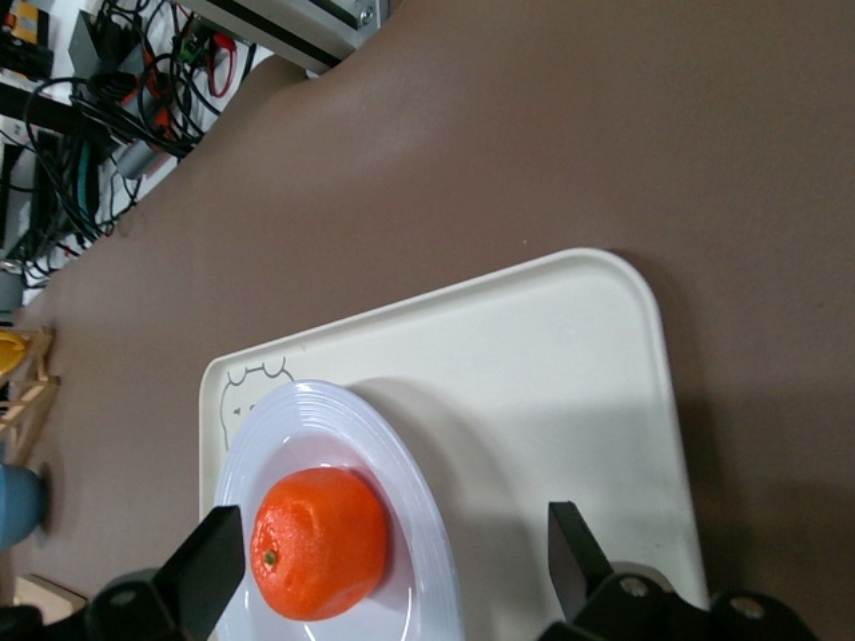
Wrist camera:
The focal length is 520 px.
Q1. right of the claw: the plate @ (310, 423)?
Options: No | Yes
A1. No

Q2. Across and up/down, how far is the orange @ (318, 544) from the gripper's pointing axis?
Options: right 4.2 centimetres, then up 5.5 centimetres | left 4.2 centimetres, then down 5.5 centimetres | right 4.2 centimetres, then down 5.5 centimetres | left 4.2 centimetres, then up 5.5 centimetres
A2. left 4.2 centimetres, then down 5.5 centimetres

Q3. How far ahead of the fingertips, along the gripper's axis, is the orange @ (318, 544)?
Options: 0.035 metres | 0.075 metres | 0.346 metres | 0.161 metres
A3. 0.075 metres

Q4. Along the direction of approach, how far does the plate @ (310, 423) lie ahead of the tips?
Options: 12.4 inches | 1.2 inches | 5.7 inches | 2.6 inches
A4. 5.7 inches

